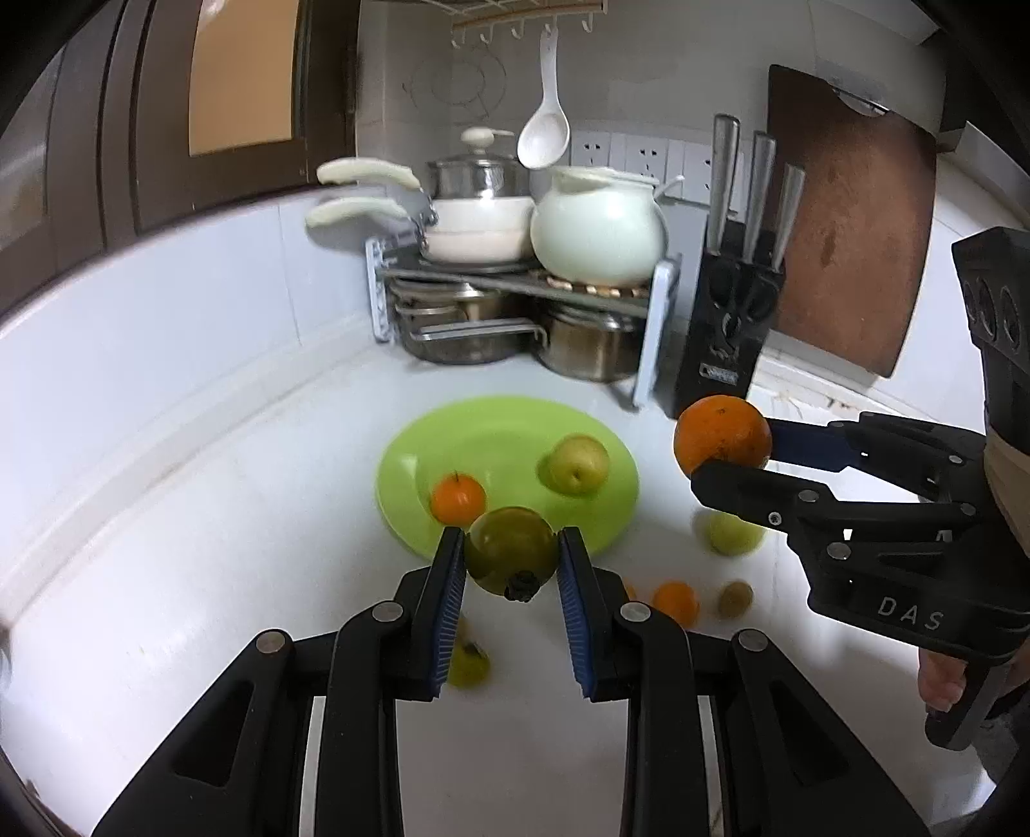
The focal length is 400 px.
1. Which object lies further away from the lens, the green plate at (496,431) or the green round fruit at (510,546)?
the green plate
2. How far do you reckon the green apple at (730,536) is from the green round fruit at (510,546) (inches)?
9.2 inches
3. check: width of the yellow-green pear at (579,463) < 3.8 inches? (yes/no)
yes
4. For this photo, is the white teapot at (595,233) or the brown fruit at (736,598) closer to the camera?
the brown fruit
